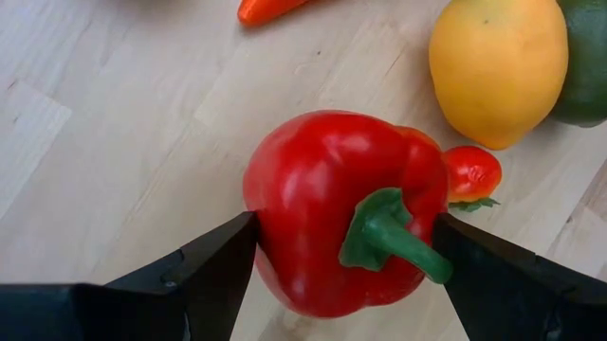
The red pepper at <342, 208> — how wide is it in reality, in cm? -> From the image, the width of the red pepper at <342, 208> is estimated at 6.4 centimeters.
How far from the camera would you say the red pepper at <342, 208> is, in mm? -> The red pepper at <342, 208> is at a depth of 93 millimeters.
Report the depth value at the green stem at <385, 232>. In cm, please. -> The distance between the lens and the green stem at <385, 232> is 9.0 centimeters.
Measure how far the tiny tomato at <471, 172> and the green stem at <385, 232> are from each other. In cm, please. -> Going straight from the tiny tomato at <471, 172> to the green stem at <385, 232> covers 9.1 centimeters.
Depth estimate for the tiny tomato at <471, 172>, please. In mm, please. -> Relative to the camera, the tiny tomato at <471, 172> sits at a depth of 155 millimeters.
